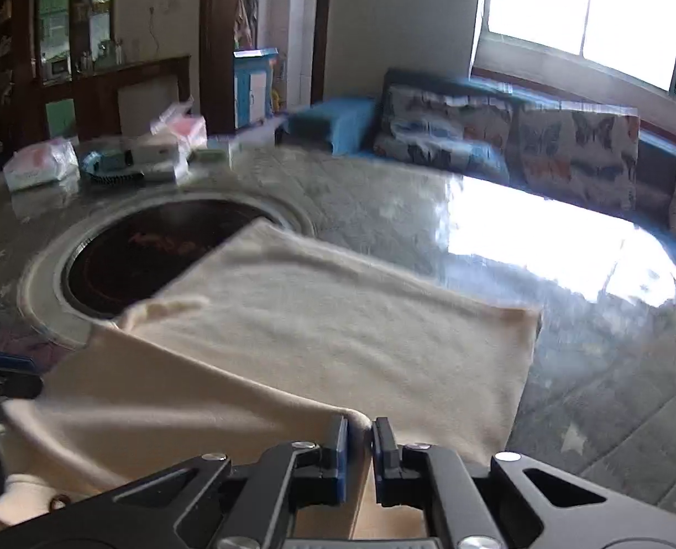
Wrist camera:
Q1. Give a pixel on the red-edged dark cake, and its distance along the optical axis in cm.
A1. red-edged dark cake not found

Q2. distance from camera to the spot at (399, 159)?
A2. 170.0 cm

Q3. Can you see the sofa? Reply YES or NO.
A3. YES

